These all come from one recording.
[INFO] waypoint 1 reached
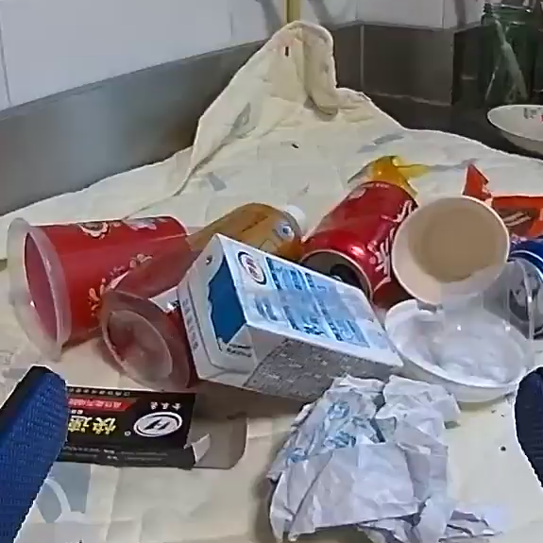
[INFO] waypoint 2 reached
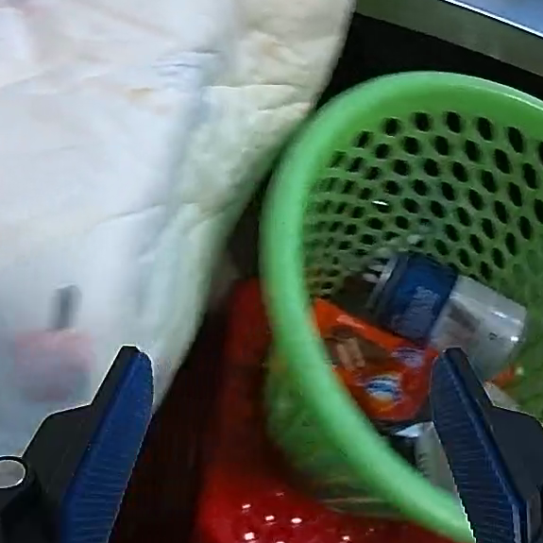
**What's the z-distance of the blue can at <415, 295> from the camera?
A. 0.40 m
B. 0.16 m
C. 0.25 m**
A

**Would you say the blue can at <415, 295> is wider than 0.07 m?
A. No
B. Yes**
A

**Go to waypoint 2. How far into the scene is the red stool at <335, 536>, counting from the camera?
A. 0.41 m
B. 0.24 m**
A

